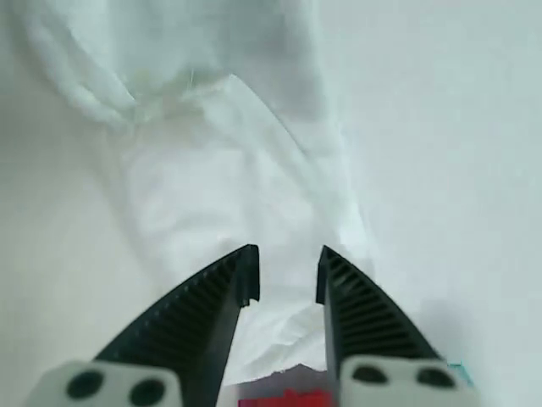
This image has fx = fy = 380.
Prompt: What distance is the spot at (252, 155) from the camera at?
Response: It's 0.193 m away.

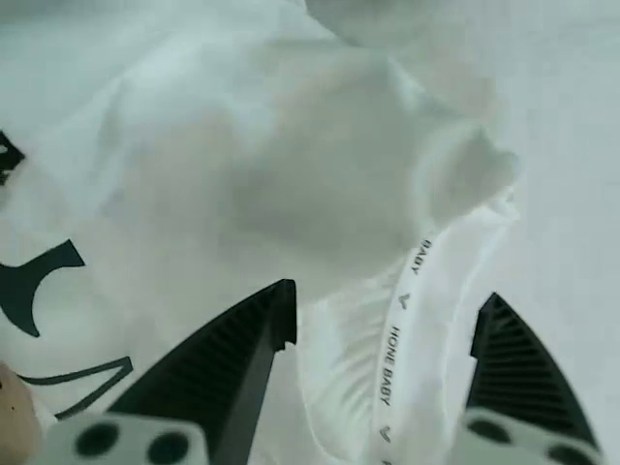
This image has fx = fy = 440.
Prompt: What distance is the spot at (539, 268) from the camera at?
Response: It's 0.161 m away.

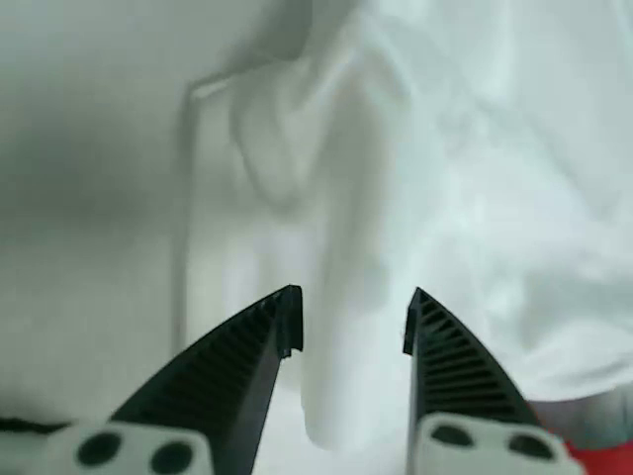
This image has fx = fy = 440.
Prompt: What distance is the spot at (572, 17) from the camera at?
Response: It's 0.158 m away.

